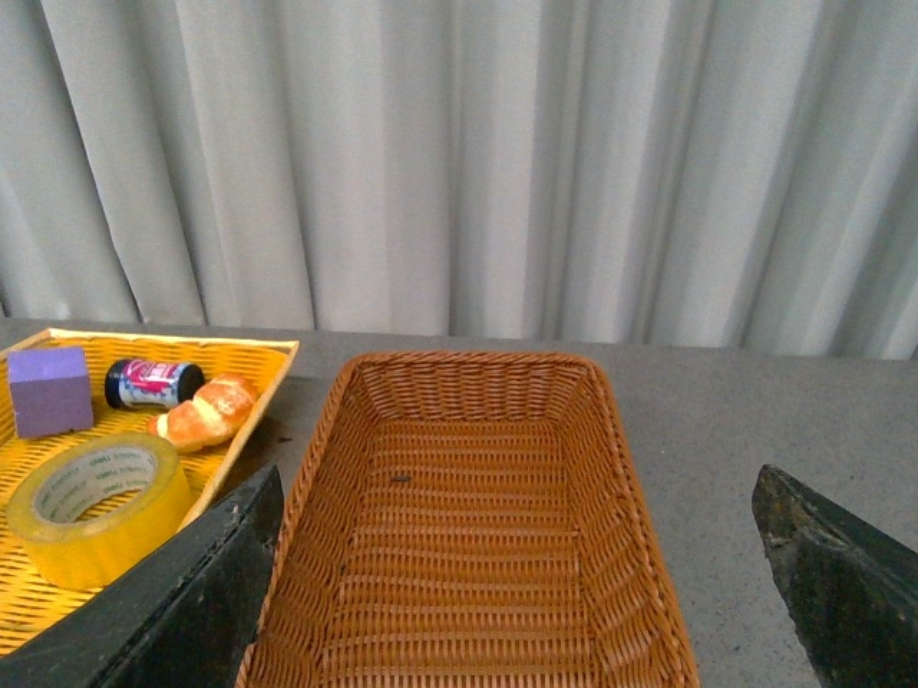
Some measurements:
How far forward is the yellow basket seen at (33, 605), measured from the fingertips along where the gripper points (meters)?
0.169 m in the pointing direction.
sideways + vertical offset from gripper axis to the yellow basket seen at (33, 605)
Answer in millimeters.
It's 297 mm to the left and 272 mm down in the gripper's frame.
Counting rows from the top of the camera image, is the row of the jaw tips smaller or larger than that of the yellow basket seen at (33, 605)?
The row number is smaller for the jaw tips.
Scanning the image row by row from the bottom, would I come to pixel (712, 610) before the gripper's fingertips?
Yes.
